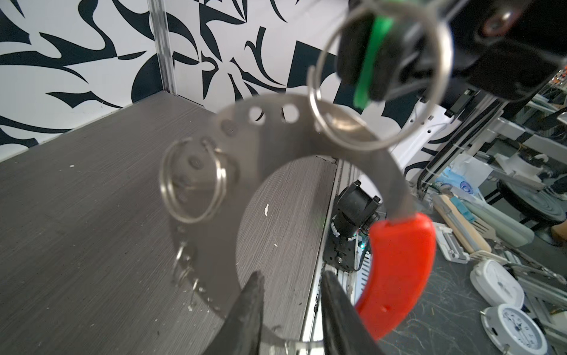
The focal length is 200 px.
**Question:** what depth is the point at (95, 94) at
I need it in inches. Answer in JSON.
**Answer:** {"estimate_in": 23.7}

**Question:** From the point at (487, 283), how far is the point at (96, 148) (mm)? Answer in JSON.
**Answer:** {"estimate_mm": 1004}

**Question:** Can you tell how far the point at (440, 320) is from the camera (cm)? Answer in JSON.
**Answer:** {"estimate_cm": 41.4}

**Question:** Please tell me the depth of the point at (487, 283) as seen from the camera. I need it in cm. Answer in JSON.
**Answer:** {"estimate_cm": 45.4}

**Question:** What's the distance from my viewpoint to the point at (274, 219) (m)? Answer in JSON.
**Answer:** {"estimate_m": 0.500}

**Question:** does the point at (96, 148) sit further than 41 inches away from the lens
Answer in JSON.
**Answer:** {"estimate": false}

